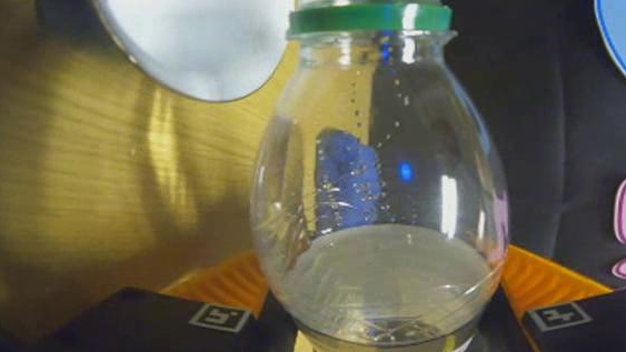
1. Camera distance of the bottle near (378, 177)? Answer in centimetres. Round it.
roughly 7 centimetres
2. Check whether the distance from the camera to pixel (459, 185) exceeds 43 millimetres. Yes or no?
yes
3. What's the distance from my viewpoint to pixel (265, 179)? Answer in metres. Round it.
roughly 0.08 metres
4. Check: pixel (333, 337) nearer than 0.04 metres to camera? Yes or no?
no
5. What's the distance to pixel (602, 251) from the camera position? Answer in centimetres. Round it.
roughly 33 centimetres
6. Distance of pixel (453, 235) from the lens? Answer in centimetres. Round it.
roughly 7 centimetres
